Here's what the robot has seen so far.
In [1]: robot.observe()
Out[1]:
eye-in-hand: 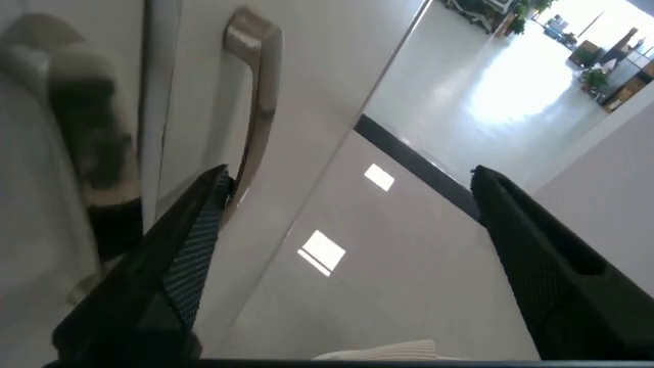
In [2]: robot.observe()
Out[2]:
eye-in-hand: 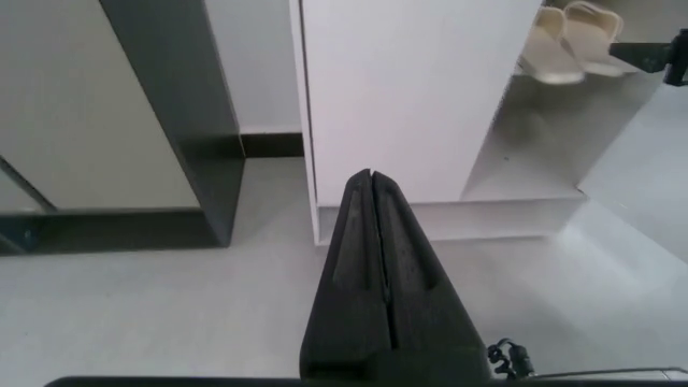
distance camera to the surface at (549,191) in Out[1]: 4.3 ft.
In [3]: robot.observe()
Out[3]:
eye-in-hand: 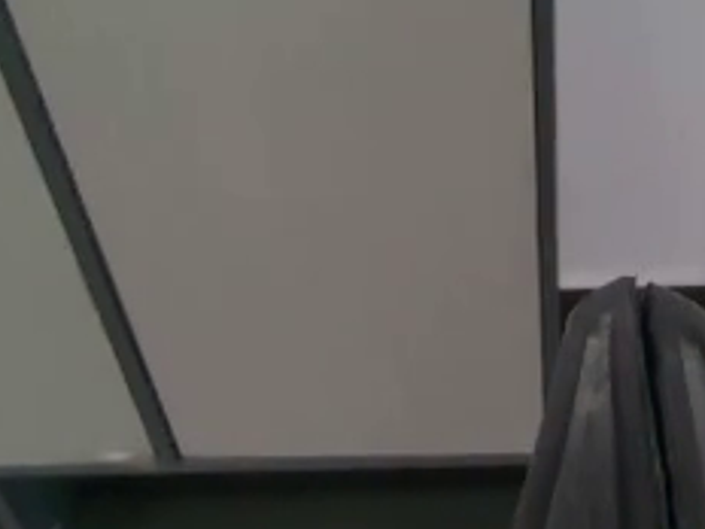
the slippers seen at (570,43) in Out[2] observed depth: 1.5 ft.
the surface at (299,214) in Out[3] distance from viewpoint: 1.7 ft.
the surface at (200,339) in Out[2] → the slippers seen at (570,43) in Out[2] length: 2.3 ft.
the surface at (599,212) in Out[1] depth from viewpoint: 4.0 ft.
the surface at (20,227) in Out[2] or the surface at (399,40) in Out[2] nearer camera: The surface at (399,40) in Out[2].
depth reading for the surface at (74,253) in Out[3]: 1.8 ft.
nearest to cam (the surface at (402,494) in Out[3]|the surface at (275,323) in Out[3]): The surface at (275,323) in Out[3].
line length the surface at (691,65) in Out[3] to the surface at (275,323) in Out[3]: 1.2 ft.
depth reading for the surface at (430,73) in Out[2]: 1.3 ft.
